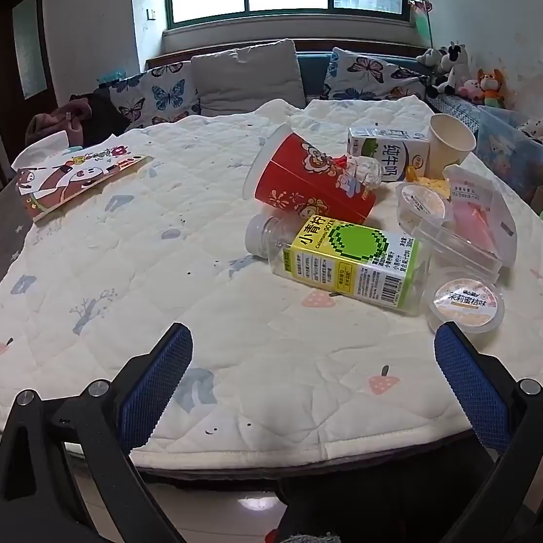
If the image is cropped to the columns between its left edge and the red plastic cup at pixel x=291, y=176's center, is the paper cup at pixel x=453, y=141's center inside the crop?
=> no
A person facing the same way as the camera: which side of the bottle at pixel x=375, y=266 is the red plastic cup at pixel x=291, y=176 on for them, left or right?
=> left
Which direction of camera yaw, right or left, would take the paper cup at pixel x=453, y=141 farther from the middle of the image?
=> left
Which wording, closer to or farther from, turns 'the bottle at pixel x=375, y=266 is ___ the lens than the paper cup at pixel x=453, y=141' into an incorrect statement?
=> farther from
